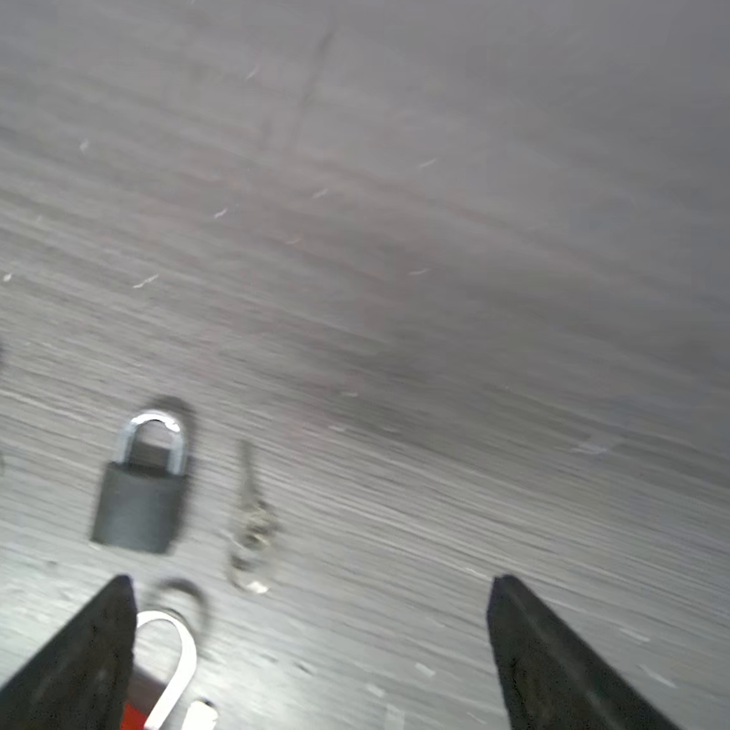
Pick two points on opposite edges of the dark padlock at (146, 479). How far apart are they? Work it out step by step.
Physical size ≈ 3.3 cm
Edges: (104, 471), (185, 487)
Apparent size = √((185 − 104)² + (487 − 471)²) = 83 px
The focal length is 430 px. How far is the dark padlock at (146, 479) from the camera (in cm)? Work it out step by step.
Depth = focal length × physical size ÷ apparent size = 430 × 3.3 ÷ 83 = 17.1 cm
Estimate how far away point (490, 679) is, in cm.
17.4
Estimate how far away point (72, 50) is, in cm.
19.4
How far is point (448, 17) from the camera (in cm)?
20.0
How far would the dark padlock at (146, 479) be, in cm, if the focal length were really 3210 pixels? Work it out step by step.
Depth = focal length × physical size ÷ apparent size = 3210 × 3.3 ÷ 83 = 127.6 cm
